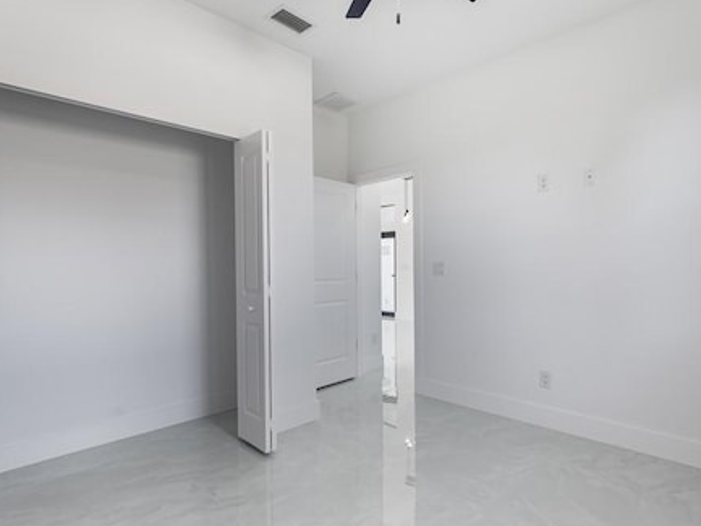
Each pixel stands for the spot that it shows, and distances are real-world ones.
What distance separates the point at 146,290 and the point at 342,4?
2663 millimetres

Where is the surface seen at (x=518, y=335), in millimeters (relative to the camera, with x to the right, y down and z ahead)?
(1455, 626, 3571)

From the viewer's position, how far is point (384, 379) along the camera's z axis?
4.92 m

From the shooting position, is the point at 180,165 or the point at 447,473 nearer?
the point at 447,473

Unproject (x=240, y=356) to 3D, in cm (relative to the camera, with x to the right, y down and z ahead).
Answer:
(-84, 73, 338)

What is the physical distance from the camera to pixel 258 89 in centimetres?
348

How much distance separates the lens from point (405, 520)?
2.18 metres

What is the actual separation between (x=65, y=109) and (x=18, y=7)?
2.87 ft

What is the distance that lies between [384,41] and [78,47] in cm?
212

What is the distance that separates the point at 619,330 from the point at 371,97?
330 cm

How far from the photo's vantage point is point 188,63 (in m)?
3.11

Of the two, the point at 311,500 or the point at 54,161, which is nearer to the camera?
the point at 311,500

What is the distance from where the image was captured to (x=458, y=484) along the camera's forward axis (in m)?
2.52

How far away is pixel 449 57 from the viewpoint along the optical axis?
3728mm

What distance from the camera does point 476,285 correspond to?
388cm

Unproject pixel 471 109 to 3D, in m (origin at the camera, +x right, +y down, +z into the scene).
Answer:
(1.14, -1.42, 3.92)

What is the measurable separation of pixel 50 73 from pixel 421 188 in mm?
3027

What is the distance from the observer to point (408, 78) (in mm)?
4162

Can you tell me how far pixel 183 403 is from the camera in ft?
12.4

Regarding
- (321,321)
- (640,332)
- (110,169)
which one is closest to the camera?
(640,332)

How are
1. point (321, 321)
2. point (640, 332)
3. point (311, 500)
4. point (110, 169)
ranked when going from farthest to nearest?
point (321, 321) → point (110, 169) → point (640, 332) → point (311, 500)

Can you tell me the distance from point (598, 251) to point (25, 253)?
4076 millimetres

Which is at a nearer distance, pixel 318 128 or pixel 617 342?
pixel 617 342
